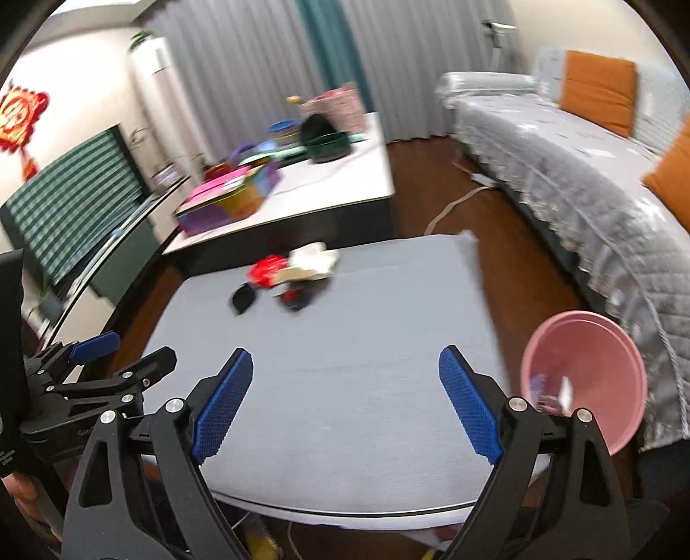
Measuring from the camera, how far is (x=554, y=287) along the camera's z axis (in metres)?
0.651

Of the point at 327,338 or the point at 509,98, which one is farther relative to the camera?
the point at 509,98

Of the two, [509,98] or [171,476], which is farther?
[509,98]

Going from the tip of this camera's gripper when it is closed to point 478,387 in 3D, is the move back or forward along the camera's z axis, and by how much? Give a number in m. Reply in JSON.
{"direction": "back", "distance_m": 0.049}

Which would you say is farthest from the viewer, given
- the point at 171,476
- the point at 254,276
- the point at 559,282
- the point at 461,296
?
the point at 559,282

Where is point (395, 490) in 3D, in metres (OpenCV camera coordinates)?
(0.054, 0.219, 0.212)

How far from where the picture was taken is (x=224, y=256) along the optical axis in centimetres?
57.7

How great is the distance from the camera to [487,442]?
6.4cm

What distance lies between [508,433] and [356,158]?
70.7 cm

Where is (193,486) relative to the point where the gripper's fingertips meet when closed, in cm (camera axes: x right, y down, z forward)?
(-3.8, 1.3, -8.8)

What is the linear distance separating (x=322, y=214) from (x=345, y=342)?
0.809 ft

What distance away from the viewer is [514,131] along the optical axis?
0.703m

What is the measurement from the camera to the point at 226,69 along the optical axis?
1.533 metres

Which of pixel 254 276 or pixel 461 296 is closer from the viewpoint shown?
pixel 461 296

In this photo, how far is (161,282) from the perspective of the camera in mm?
1381

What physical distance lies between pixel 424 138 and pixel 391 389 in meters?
2.228

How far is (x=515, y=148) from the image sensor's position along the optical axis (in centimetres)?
74.2

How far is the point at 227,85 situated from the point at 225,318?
2261 mm

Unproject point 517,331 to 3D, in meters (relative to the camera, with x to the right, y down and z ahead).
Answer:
(0.473, 0.134, 0.608)

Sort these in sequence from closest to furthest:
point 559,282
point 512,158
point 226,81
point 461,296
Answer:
point 461,296, point 559,282, point 512,158, point 226,81

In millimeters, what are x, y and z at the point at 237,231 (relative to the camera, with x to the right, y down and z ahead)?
(-229, -109, 529)

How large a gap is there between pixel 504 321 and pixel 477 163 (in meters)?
1.168

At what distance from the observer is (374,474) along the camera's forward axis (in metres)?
0.231

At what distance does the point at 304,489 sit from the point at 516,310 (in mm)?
707

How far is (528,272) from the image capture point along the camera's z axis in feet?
2.385

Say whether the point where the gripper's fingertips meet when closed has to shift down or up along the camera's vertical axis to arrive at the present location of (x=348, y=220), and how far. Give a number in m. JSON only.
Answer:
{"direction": "up", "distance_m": 0.154}

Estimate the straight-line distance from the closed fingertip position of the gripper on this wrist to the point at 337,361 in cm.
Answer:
23.6
